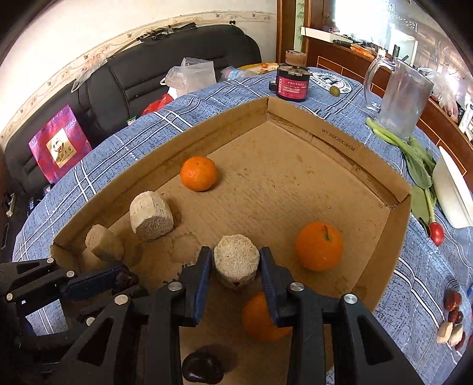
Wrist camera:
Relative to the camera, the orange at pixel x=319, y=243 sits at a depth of 105 millimeters.
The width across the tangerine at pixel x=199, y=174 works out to 33 millimeters.
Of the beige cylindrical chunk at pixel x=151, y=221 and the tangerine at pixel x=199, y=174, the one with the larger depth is the tangerine.
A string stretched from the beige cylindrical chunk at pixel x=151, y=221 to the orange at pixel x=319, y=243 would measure 117 millimeters.
